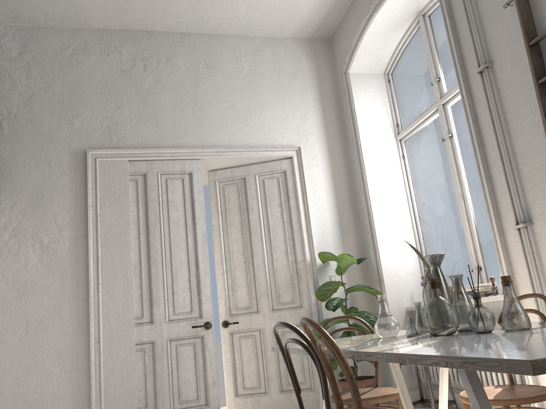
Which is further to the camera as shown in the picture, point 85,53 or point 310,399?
point 85,53

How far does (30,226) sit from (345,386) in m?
3.48

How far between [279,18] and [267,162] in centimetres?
173

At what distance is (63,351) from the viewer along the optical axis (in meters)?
4.49

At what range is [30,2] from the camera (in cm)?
492

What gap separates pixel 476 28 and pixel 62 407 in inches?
187

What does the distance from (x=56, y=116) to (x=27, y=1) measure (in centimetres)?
119

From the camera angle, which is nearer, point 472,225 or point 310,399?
point 472,225

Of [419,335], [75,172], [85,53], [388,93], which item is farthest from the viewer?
[388,93]

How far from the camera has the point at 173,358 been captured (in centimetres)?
474

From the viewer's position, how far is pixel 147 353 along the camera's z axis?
469 centimetres

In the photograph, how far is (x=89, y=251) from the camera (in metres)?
4.74

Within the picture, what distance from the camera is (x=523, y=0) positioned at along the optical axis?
9.74 ft

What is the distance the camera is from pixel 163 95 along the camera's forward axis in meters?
5.41

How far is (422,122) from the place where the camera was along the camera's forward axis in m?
5.07

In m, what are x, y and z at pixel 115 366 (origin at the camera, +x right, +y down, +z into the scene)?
(-1.52, 1.53, 4.56)

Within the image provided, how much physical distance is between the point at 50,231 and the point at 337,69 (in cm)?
384

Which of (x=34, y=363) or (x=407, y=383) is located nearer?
(x=34, y=363)

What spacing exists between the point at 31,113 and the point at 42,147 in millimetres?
406

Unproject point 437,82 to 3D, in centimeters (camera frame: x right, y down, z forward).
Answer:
(165, -127, 475)

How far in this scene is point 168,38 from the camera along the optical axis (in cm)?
562

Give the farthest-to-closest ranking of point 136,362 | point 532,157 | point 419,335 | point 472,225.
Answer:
point 136,362 → point 472,225 → point 532,157 → point 419,335

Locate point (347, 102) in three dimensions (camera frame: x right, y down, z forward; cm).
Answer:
(90, -127, 565)
